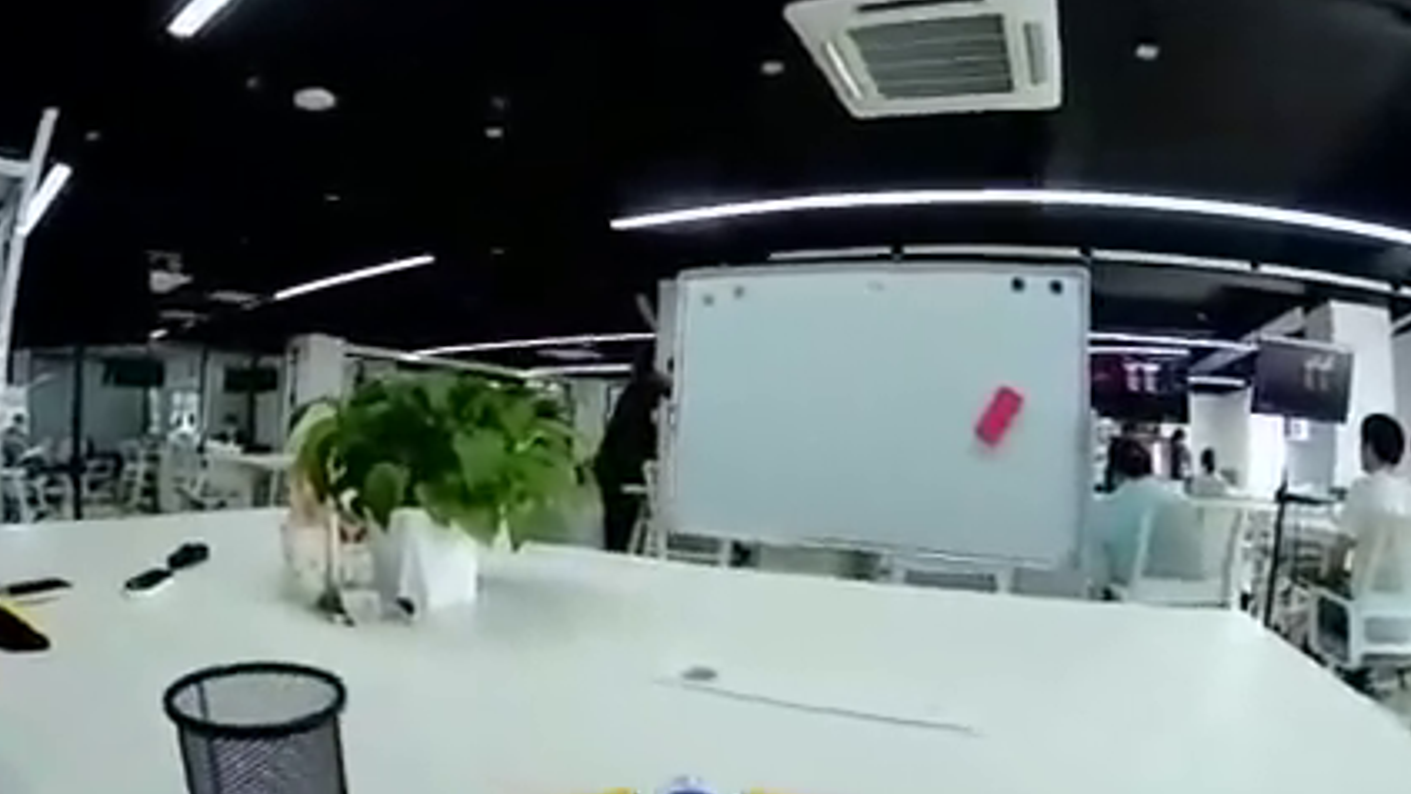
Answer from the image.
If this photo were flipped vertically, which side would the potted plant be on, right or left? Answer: left
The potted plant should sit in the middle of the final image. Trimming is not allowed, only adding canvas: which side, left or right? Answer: left
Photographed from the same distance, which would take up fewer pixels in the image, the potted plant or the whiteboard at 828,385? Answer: the potted plant
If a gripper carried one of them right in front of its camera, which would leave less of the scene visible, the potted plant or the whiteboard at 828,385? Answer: the whiteboard
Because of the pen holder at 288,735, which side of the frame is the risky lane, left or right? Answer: left
